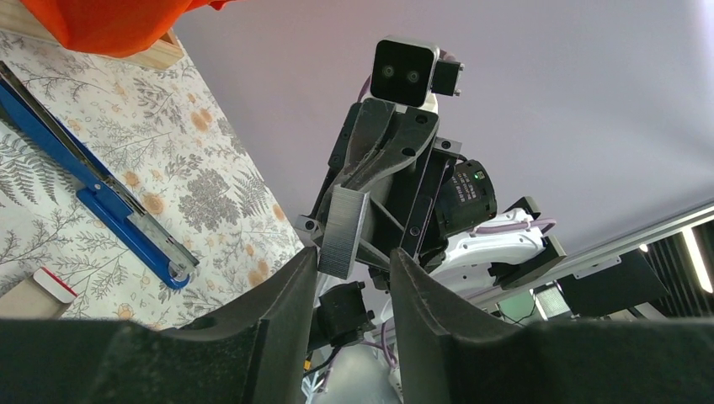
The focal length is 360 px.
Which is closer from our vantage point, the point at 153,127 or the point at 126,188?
the point at 126,188

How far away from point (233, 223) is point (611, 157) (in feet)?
2.567

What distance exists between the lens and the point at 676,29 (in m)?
0.679

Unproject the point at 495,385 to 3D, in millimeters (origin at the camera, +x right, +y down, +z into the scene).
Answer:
(17, 22, 44)

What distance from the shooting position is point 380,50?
0.249m

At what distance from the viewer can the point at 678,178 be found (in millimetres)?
770

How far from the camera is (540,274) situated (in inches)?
19.10

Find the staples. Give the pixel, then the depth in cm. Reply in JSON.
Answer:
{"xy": [342, 243], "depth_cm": 14.3}

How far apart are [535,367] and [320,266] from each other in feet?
0.376

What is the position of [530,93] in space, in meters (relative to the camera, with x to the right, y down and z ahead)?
(0.355, -0.234, 0.745)

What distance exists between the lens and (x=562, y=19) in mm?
695

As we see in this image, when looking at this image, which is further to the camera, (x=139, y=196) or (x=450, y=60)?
(x=139, y=196)

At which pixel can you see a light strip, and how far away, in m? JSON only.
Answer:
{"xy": [695, 257], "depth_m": 1.645}

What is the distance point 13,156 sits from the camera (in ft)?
1.078

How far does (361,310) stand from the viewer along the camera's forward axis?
53.1cm

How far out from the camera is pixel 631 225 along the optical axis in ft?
2.673

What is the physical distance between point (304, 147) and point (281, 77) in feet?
0.511

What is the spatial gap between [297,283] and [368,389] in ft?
2.503
